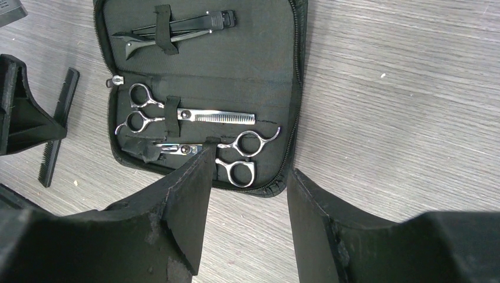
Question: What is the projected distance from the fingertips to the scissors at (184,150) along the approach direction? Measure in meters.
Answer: 0.08 meters

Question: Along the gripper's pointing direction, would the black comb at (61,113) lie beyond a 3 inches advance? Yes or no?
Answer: Yes

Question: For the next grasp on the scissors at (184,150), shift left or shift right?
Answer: Left

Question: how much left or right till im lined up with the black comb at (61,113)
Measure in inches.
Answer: 10 inches left

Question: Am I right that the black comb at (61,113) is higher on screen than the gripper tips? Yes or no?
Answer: Yes

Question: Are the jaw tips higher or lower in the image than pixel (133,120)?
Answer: Lower

